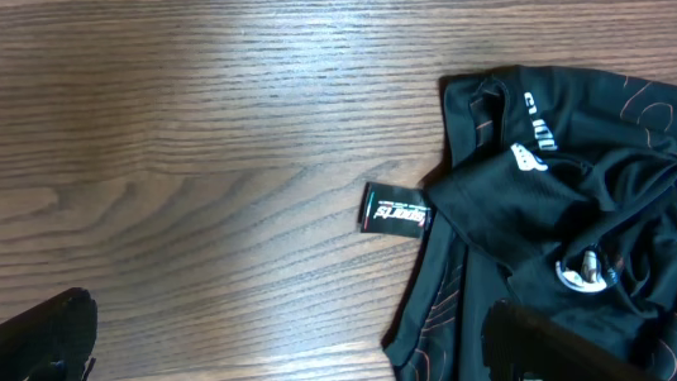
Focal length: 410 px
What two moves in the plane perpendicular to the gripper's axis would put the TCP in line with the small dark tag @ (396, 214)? 6.3 cm right, 6.1 cm down
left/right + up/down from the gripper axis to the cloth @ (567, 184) 15.7 cm right, 3.8 cm down
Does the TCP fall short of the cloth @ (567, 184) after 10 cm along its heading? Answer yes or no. yes
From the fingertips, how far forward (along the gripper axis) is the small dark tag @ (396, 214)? roughly 13.7 cm
